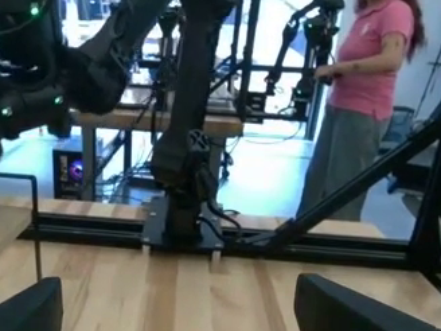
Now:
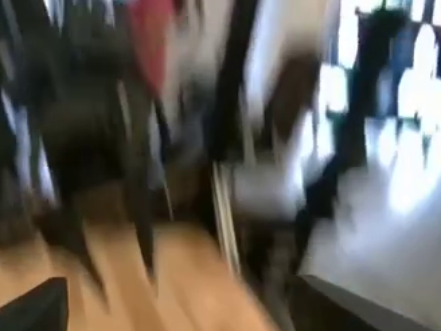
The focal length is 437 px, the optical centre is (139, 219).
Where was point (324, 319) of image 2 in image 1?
on the gripper
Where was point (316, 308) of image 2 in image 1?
on the gripper
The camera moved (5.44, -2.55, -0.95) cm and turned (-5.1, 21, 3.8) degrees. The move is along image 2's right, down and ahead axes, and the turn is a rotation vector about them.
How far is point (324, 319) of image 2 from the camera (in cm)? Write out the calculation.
Same point in image 1: it moves with the camera, so can't triangulate
Estimated depth: about 8.9 cm
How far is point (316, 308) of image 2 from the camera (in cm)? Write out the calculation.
Same point in image 1: it moves with the camera, so can't triangulate
Estimated depth: about 9.2 cm
